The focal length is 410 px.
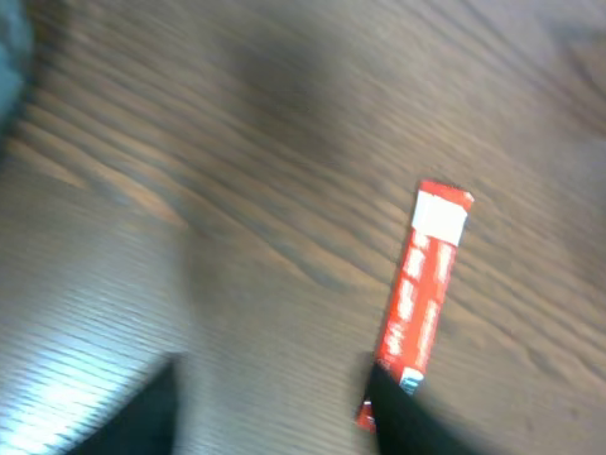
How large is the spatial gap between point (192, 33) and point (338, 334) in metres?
0.20

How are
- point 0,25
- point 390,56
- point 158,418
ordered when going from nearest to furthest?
point 158,418, point 0,25, point 390,56

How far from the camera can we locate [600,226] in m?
0.32

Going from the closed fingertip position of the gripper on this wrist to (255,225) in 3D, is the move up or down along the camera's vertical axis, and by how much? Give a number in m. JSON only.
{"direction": "up", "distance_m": 0.035}

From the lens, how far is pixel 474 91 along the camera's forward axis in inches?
11.81

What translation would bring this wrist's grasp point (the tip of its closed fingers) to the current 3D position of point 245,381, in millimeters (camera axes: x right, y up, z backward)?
(-24, -52, -134)

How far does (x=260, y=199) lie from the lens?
0.24m

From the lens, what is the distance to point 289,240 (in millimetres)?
245

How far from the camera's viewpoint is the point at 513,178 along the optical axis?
30.3cm

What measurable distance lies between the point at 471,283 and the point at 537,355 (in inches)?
2.80

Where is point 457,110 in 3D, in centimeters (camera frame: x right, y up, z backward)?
(10.7, 8.2, -29.4)

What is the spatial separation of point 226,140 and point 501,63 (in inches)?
8.47

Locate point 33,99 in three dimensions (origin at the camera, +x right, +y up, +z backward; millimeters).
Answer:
(-144, 69, -207)

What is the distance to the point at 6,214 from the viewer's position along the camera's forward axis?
0.20m

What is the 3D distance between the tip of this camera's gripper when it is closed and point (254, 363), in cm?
14.4

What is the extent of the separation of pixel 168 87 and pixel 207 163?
49 millimetres

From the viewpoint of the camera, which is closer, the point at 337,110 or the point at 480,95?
the point at 337,110

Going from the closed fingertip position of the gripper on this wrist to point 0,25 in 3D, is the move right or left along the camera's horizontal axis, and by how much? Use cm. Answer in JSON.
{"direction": "left", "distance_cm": 10.3}

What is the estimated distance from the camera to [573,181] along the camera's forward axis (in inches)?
12.62

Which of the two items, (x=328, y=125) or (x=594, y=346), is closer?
(x=328, y=125)

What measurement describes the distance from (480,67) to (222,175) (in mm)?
205

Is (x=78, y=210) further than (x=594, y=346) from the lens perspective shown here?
No

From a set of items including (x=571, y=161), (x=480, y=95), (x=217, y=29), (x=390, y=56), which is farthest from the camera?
(x=571, y=161)

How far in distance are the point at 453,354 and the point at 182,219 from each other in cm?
19.2

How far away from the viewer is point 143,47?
22.9cm

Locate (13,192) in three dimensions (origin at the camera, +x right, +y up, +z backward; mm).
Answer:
(-150, 18, -200)

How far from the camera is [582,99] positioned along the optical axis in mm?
332
